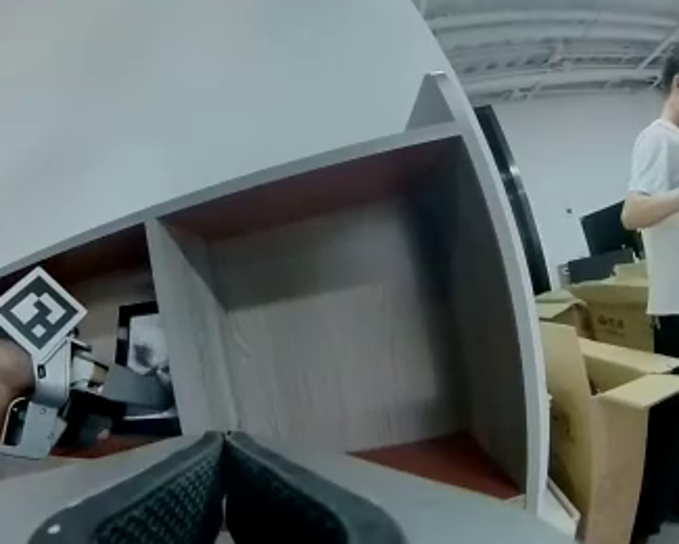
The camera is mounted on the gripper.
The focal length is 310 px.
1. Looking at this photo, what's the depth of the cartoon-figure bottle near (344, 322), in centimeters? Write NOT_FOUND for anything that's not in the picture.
NOT_FOUND
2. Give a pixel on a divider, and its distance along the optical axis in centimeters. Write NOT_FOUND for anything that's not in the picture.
(182, 329), 22.7 centimetres
